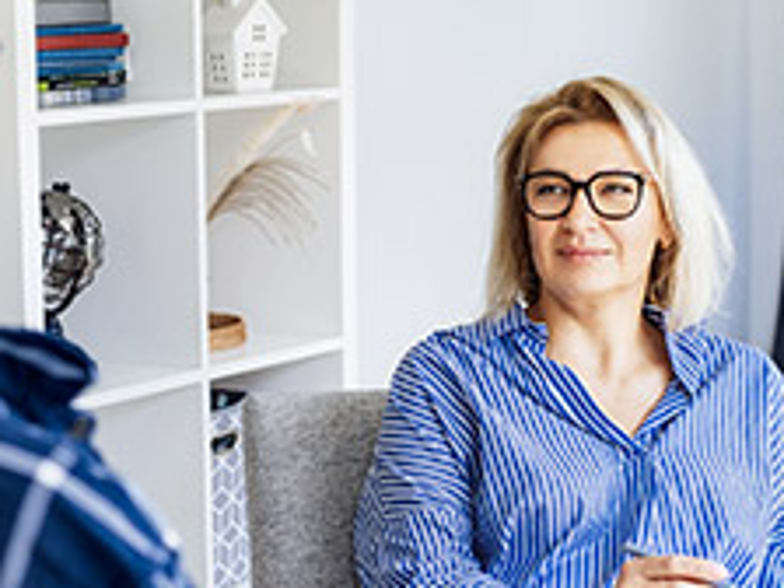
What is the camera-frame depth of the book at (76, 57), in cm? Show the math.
Edge pixels: (37, 58), (126, 53)
True size across the view ≈ 12.0 cm
Size in the image = √((126 − 37)² + (58 − 53)²) = 89 px
Focal length ≈ 2250 px
Distance = focal length × true size ÷ size in the image = 2250 × 12.0 ÷ 89 = 303.4 cm
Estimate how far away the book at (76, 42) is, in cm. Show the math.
Edge pixels: (35, 44), (128, 39)
True size across the view ≈ 12.5 cm
Size in the image = √((128 − 35)² + (44 − 39)²) = 93 px
Distance = focal length × true size ÷ size in the image = 2250 × 12.5 ÷ 93 = 302.4 cm
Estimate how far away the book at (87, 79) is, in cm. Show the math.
Edge pixels: (37, 80), (127, 79)
True size across the view ≈ 12.1 cm
Size in the image = √((127 − 37)² + (80 − 79)²) = 90 px
Distance = focal length × true size ÷ size in the image = 2250 × 12.1 ÷ 90 = 302.5 cm
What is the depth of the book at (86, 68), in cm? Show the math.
Edge pixels: (37, 69), (126, 66)
True size across the view ≈ 11.9 cm
Size in the image = √((126 − 37)² + (69 − 66)²) = 89 px
Distance = focal length × true size ÷ size in the image = 2250 × 11.9 ÷ 89 = 300.8 cm
